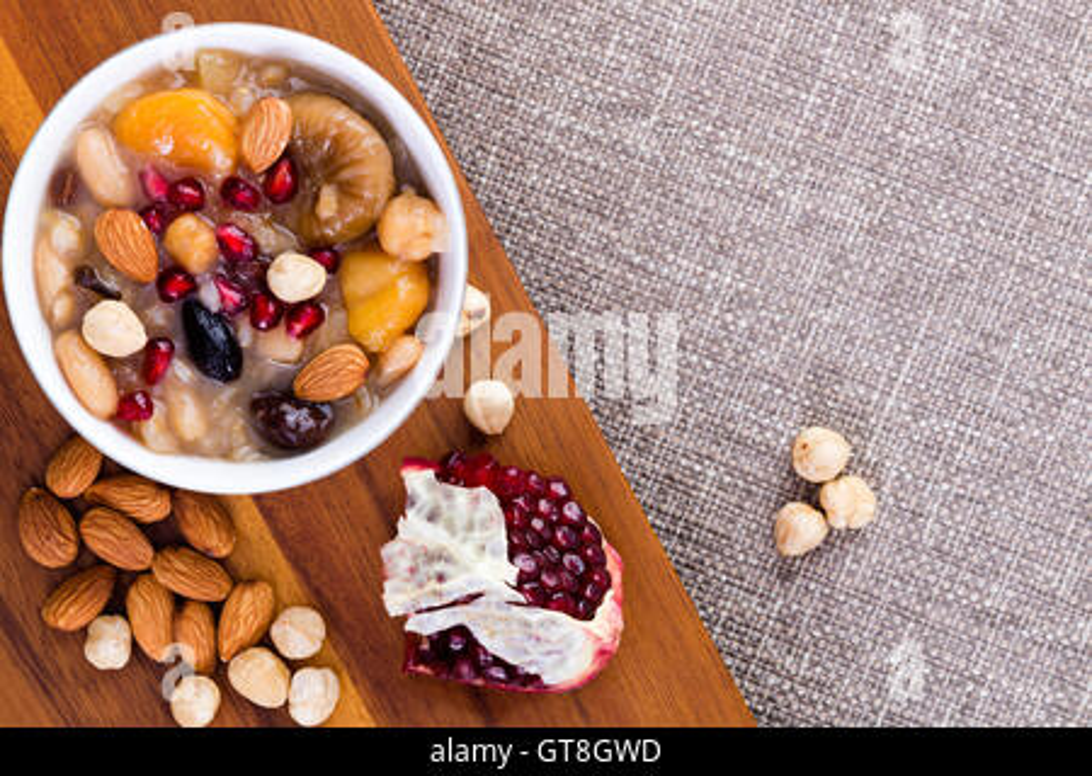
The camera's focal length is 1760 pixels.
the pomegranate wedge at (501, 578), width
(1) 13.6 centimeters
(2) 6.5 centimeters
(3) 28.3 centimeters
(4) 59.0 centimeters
(2)
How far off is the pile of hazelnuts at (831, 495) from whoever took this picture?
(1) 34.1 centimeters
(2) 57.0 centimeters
(2)
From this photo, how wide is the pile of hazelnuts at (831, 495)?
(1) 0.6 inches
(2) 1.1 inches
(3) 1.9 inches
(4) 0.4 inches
(2)
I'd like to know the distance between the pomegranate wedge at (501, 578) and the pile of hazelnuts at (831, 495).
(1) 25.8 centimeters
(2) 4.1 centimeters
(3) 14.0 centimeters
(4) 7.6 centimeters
(3)
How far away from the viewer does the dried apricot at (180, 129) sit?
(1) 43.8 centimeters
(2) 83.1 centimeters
(1)
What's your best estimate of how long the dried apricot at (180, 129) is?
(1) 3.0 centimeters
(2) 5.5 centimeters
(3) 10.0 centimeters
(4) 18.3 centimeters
(1)
